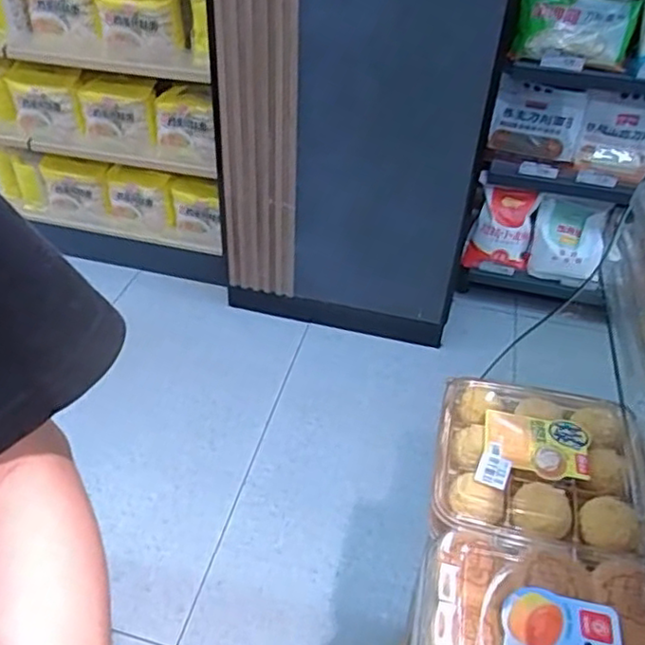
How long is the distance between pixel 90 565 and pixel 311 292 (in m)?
1.524

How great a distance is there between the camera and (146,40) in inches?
60.69

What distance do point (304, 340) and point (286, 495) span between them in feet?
1.638

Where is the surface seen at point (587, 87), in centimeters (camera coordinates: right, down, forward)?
(62.4, -55.3, 151.2)

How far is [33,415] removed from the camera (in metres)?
0.277

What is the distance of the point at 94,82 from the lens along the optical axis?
5.477 feet

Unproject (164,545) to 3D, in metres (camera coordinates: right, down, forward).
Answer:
(-0.331, 0.468, 1.354)

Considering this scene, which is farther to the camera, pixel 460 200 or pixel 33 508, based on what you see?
pixel 460 200

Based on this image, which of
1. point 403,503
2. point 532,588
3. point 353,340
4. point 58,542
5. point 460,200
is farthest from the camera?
point 353,340

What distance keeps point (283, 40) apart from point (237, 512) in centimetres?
106.0

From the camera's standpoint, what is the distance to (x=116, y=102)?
66.36 inches

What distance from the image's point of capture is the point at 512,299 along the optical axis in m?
1.868

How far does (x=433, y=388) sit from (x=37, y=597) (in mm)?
1468

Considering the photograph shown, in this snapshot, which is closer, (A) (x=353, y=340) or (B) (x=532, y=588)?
(B) (x=532, y=588)

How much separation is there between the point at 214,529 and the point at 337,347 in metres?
0.629

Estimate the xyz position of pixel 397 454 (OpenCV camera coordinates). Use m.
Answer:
(0.175, 0.308, 1.516)

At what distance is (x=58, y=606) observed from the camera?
277mm

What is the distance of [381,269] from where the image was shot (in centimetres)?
179.6

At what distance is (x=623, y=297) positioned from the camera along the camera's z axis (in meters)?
0.602

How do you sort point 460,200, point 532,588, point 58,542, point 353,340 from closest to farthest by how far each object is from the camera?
point 58,542 → point 532,588 → point 460,200 → point 353,340

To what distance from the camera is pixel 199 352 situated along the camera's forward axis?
175.8 cm

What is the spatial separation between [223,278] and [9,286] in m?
1.668

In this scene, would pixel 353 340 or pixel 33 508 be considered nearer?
pixel 33 508
